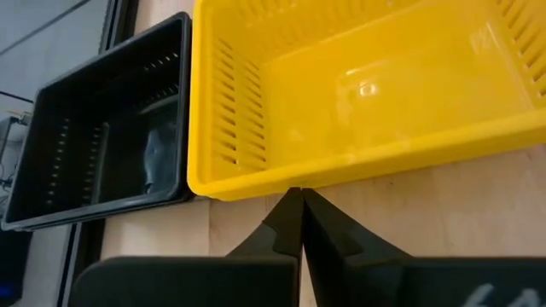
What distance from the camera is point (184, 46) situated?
0.154 meters

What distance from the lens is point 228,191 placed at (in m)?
0.110

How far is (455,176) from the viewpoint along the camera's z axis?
0.433 ft

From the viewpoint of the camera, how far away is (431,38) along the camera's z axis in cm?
15.3

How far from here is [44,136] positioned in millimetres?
212

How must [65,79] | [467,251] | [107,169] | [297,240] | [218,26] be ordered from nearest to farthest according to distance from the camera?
[297,240]
[467,251]
[218,26]
[65,79]
[107,169]

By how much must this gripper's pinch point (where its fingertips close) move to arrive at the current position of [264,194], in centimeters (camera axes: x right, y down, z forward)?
(-1.5, -0.2, 1.4)

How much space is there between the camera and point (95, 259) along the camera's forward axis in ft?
0.719

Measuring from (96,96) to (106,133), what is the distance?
0.131 feet

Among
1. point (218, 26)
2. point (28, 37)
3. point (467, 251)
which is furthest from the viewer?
point (28, 37)

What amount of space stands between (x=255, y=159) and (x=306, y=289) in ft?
0.244

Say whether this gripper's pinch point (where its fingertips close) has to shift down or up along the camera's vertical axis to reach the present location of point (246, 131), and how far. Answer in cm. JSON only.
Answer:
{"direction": "up", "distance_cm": 3.2}

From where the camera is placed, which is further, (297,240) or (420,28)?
(420,28)

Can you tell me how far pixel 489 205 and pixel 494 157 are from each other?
2.3 cm

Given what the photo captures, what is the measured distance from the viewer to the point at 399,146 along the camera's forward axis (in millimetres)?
89

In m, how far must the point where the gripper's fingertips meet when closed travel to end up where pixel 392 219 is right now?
0.058

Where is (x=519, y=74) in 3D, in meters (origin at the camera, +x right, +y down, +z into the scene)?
(0.114, -0.038, 0.128)

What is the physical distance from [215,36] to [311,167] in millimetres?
93

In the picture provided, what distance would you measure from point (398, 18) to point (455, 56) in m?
0.041

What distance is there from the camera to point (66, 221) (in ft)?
0.539

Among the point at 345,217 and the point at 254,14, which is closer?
the point at 345,217

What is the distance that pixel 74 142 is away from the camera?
22.7 centimetres

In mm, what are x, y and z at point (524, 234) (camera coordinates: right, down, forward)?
(105, 33, 116)

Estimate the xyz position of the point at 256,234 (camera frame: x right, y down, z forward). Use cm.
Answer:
(-0.5, 2.0, 7.0)

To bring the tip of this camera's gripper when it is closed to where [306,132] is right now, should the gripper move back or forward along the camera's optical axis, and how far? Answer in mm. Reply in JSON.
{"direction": "forward", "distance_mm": 57}

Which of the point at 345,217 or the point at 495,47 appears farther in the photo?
the point at 495,47

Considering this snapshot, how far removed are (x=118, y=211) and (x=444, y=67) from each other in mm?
189
